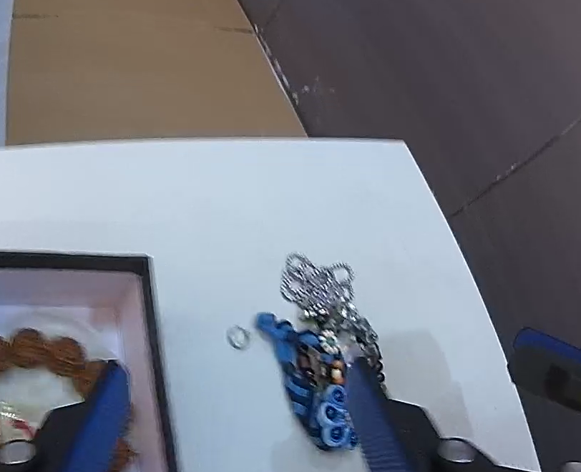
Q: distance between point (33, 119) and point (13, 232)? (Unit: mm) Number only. 668
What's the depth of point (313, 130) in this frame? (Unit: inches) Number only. 42.5
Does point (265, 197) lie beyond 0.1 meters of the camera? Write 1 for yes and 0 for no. 1
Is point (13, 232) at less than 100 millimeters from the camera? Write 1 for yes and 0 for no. 0
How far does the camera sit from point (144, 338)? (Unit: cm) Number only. 16.6
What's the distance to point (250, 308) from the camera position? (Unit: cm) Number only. 25.7
